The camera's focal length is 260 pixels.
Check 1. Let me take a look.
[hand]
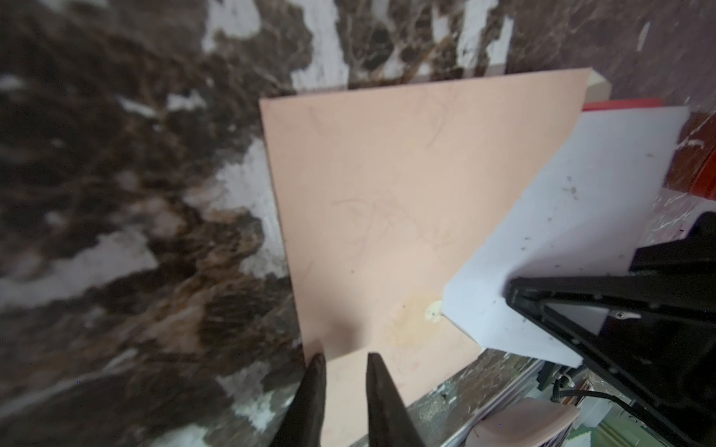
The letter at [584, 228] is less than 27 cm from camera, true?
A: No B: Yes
B
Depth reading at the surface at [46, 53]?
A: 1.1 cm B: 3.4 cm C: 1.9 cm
B
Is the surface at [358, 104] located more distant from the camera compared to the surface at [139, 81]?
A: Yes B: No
A
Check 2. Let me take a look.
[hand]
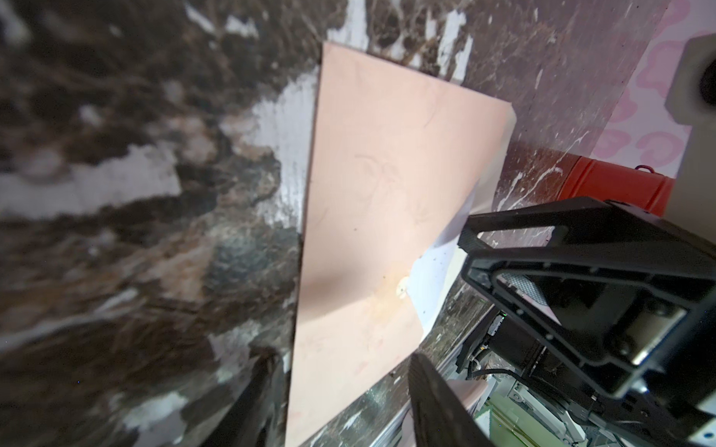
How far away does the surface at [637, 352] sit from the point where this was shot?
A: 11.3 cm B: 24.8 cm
A
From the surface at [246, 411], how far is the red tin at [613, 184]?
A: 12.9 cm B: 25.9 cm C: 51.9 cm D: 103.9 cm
C
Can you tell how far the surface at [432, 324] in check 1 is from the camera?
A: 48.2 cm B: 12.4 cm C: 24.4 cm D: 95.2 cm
B
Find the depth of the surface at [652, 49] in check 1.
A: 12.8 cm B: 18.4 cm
A
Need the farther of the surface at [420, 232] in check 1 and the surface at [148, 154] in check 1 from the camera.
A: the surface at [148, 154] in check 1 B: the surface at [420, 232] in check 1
B
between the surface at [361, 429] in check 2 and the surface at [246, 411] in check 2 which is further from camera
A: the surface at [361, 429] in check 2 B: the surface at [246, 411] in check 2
A
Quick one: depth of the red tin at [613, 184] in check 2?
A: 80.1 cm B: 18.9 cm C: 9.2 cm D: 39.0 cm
D
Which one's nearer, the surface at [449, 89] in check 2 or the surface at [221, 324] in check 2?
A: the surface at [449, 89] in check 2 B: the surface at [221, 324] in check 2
B
